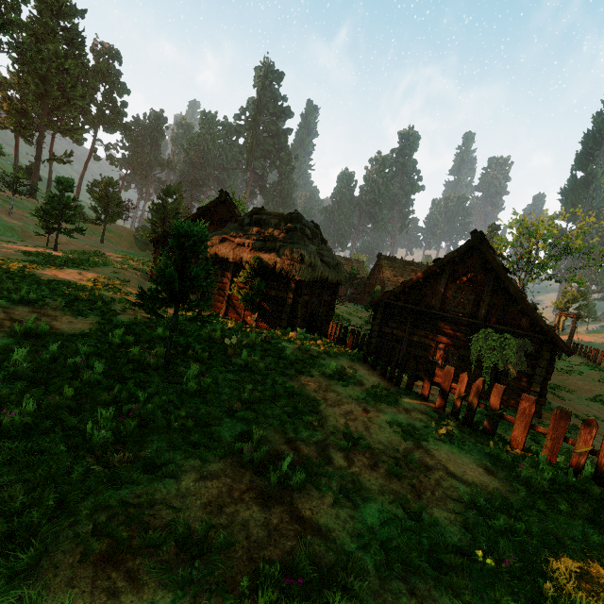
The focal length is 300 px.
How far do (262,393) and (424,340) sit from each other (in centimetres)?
1192

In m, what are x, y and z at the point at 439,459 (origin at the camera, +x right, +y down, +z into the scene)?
(2.56, 2.93, 5.64)

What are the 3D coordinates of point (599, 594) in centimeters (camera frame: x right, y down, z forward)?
(337, 331, 342)

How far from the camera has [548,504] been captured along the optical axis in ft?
15.7

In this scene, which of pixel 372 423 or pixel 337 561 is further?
pixel 372 423

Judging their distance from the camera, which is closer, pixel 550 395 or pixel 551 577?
pixel 551 577

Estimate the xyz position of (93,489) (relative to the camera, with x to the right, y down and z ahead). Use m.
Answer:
(-2.49, 2.24, 3.61)

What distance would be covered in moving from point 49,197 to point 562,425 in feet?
107

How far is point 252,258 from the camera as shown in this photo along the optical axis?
14461mm

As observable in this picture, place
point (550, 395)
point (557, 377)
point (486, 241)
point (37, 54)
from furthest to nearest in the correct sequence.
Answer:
point (37, 54) > point (557, 377) > point (550, 395) > point (486, 241)

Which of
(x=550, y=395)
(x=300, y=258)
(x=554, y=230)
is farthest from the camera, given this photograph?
(x=554, y=230)

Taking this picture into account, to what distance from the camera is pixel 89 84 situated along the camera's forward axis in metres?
52.8

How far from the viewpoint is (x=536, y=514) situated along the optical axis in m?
4.56

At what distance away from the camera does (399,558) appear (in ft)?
11.6

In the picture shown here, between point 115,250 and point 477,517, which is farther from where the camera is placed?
point 115,250

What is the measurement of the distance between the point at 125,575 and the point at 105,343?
6466mm

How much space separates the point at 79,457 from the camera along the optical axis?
3.97 meters

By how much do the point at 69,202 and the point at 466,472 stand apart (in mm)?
30481

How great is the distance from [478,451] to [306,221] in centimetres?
1409

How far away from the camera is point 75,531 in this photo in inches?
121

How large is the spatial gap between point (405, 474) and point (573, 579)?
2.09m

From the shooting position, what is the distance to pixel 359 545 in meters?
3.60

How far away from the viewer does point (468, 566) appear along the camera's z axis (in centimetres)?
361
